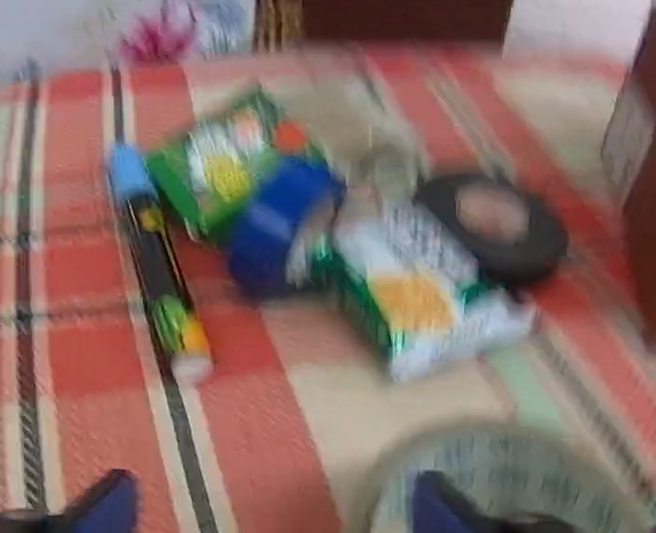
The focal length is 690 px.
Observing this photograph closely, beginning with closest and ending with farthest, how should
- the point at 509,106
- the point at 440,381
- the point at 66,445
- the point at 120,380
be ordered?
the point at 66,445 < the point at 120,380 < the point at 440,381 < the point at 509,106

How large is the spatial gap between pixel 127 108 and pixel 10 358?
17.8 cm

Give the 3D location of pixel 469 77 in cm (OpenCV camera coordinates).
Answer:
(9.4, -12.5, 44.0)

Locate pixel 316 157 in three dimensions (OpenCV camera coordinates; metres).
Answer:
(-0.004, -0.045, 0.282)

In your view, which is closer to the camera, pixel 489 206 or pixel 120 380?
pixel 120 380

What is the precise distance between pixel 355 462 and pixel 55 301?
0.127 m

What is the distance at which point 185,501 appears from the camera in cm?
19.4

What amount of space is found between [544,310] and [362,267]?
3.44 inches

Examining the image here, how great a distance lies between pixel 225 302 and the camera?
26.1cm

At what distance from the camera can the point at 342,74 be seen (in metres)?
0.421

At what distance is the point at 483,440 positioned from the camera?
186mm

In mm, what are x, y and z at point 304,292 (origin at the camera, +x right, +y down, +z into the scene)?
(-9, 10, 272)

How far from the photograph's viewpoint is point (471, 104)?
415 millimetres

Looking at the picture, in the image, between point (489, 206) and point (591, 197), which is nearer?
point (489, 206)

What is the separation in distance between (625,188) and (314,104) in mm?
172

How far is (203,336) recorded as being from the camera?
23.3 centimetres

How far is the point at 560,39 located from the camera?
0.563 meters

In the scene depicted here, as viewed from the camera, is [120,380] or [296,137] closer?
[120,380]

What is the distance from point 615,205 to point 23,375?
30.7 centimetres

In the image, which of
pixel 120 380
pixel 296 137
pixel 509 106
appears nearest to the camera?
pixel 120 380

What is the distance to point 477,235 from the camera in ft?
0.974

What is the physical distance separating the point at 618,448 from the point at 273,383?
0.130 meters

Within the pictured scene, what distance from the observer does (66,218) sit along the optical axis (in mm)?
283
